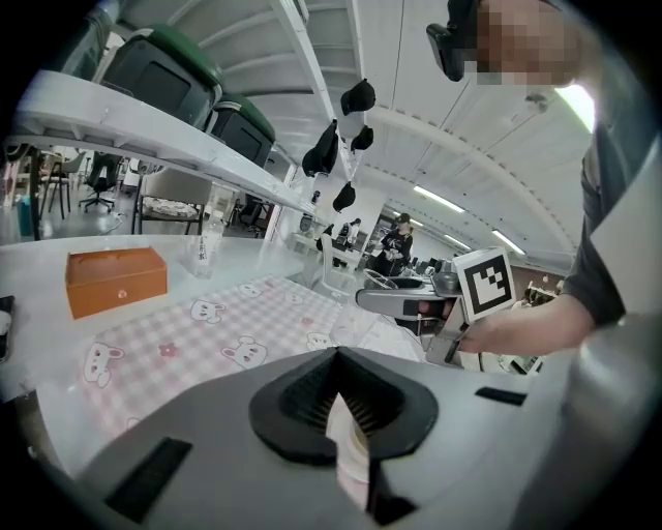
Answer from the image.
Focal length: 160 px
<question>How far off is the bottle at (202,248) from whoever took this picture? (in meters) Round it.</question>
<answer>approximately 0.4 metres</answer>
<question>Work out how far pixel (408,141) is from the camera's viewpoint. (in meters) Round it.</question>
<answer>approximately 2.0 metres</answer>
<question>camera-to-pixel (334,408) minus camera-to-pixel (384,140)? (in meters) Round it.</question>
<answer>approximately -2.1 metres</answer>
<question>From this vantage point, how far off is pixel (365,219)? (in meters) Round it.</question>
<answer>approximately 4.6 metres</answer>
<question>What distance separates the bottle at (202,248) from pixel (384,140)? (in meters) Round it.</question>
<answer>approximately 3.2 metres</answer>
